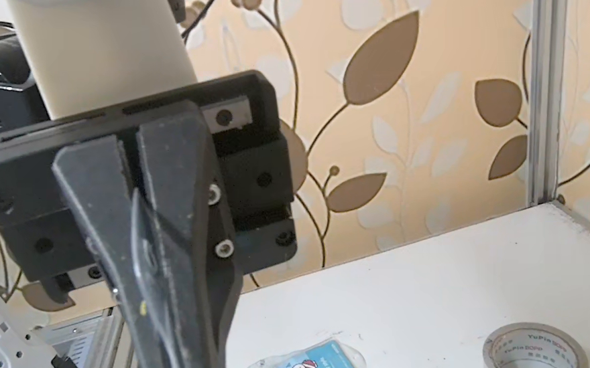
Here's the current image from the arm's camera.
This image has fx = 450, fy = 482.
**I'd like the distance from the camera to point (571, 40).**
I'd say 71.7 cm.

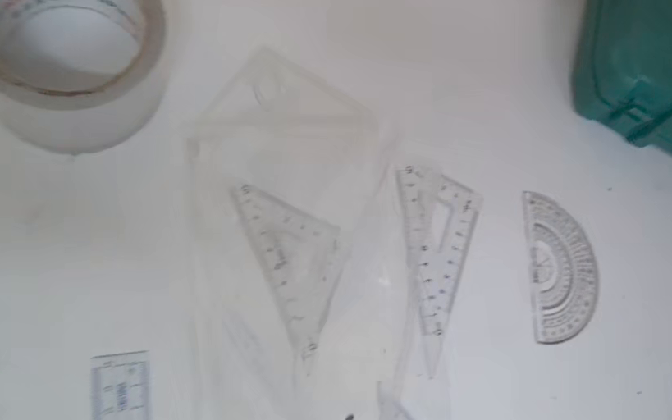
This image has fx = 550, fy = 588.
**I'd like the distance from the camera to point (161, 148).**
I'd say 32.0 cm.

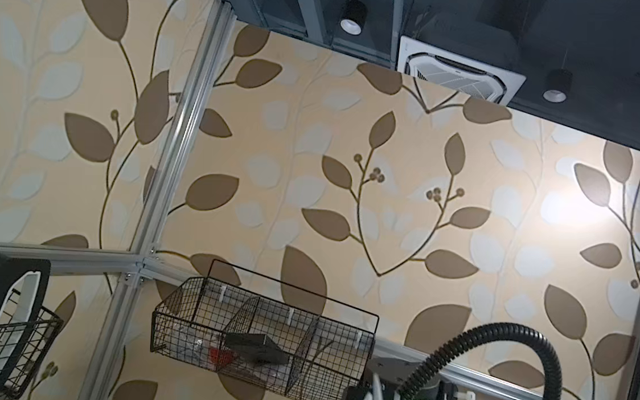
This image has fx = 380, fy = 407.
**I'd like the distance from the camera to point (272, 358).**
I'd say 67.8 cm.

